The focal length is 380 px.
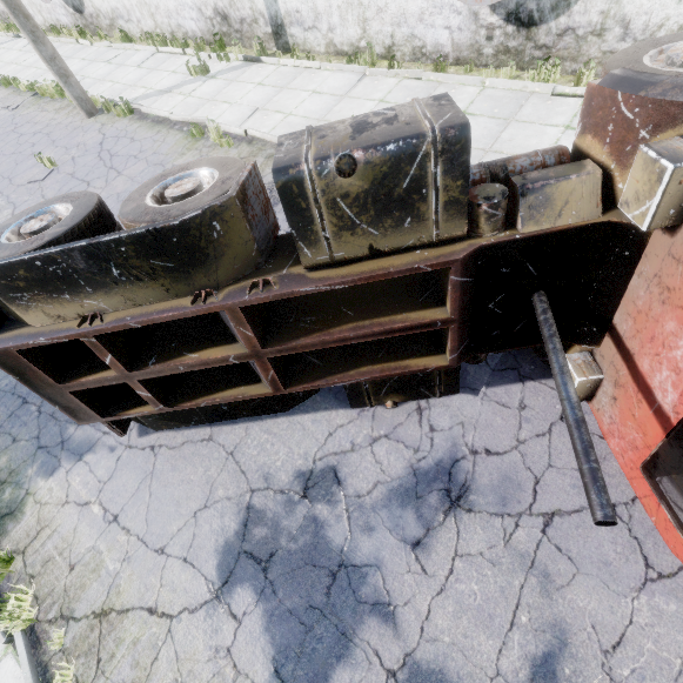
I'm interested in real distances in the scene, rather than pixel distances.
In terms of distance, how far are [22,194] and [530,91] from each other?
12.6m

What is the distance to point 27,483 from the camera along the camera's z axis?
5241 millimetres

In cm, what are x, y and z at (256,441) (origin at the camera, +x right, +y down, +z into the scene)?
(-113, 133, 492)

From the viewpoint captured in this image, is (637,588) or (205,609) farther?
(205,609)

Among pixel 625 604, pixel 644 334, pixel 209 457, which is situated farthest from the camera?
pixel 209 457

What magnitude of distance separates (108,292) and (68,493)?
346 cm

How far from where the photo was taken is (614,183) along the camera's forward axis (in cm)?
298

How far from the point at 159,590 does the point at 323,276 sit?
4.03 meters

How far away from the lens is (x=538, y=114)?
7.43 m

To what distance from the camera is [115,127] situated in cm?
1103

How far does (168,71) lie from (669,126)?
14.7 meters

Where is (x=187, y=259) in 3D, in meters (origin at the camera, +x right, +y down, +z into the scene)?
(-1.31, -0.69, 3.17)

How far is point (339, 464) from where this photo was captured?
455cm

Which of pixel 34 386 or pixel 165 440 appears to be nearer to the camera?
pixel 34 386

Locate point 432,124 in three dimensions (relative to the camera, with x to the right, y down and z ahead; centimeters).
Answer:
(61, -146, 261)

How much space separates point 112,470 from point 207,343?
9.08 ft

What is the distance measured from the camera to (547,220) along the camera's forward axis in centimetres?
303

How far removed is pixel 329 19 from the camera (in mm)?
9885

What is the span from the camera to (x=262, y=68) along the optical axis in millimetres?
11090

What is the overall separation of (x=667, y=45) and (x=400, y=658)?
19.2 feet

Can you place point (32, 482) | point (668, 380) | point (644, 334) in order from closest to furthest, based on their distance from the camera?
point (668, 380) < point (644, 334) < point (32, 482)

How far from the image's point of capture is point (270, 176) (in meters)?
8.11

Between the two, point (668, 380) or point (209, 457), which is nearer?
point (668, 380)
